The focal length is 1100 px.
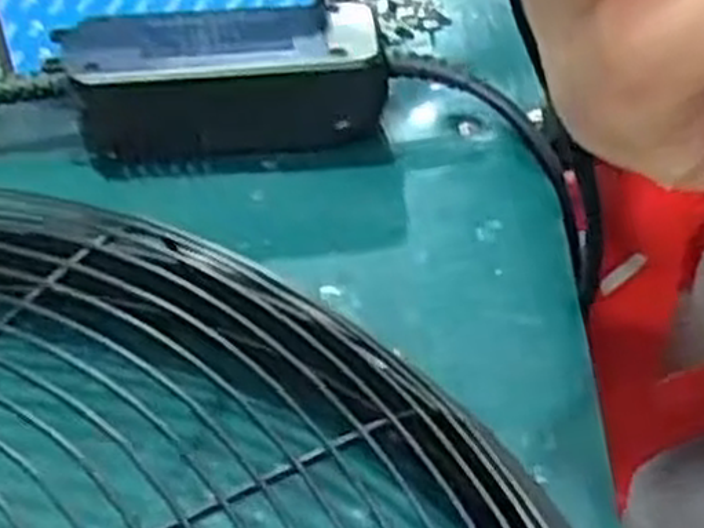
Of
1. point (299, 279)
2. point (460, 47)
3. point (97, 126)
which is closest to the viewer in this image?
point (299, 279)

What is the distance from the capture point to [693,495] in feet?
3.955

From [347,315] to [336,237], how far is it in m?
0.038

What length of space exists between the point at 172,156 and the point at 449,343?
0.456 feet

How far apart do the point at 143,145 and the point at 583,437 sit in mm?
204

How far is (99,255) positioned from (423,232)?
11.3cm

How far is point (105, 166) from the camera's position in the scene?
0.429 m

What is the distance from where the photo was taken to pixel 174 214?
40.8cm

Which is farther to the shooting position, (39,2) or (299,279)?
(39,2)

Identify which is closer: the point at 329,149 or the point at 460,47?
the point at 329,149

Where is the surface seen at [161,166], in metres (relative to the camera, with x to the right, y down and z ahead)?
(-0.072, -0.037, 0.431)

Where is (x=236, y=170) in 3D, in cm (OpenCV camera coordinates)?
(-4.3, -3.6, 42.9)

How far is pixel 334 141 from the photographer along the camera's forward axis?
434mm

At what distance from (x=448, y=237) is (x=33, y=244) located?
0.471 feet

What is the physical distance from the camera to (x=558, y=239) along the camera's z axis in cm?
39.2

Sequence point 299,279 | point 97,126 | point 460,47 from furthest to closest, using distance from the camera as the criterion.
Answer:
point 460,47 > point 97,126 > point 299,279

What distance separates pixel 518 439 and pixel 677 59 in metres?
0.202

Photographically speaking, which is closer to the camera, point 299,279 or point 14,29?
point 299,279

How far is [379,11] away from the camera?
0.526 m

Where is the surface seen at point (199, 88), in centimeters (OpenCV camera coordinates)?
(-5.5, -6.4, 41.6)

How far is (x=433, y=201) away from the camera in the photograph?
410mm

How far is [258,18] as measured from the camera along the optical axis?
0.444 m

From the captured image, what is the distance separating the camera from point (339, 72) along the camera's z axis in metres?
0.416
